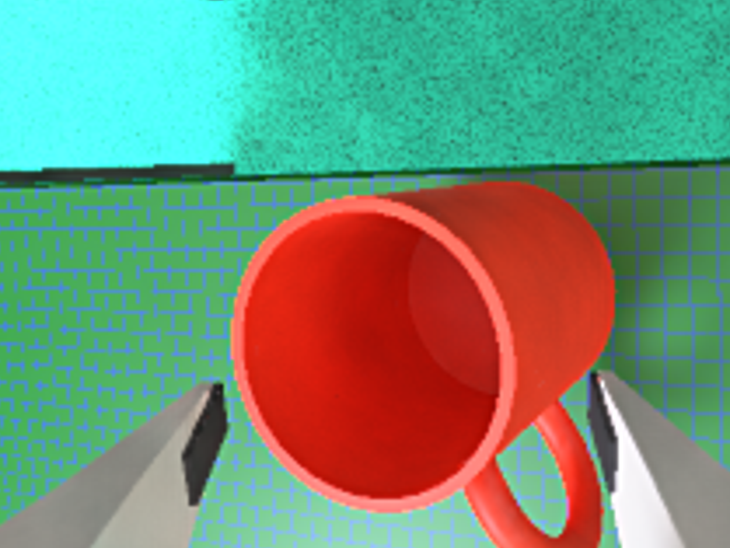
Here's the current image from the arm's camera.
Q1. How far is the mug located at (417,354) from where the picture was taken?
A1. 0.285 m

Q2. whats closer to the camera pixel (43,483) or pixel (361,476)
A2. pixel (361,476)

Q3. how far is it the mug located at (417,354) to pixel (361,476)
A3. 0.075 m

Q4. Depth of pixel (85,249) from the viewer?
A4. 0.365 m

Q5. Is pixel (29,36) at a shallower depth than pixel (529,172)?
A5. no

